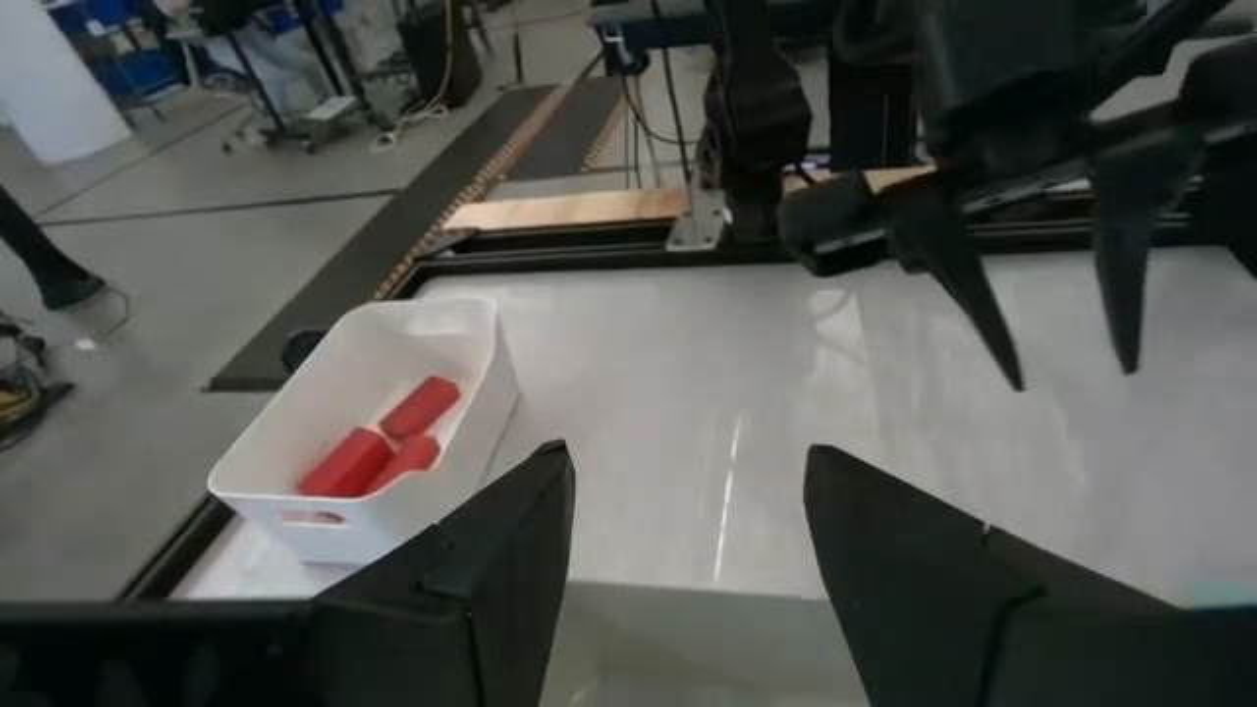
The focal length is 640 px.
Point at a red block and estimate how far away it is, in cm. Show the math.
Location: (435, 395)
Edge pixels: (393, 437), (448, 381)
Span in the image = √((448 - 393)² + (437 - 381)²) = 78 px
True span ≈ 6.2 cm
Distance from the camera = focal length · true span / span in the image = 640 · 6.2 / 78 = 50.9 cm
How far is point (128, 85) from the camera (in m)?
4.811
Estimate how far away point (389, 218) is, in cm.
293.0
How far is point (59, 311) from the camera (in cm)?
294.2
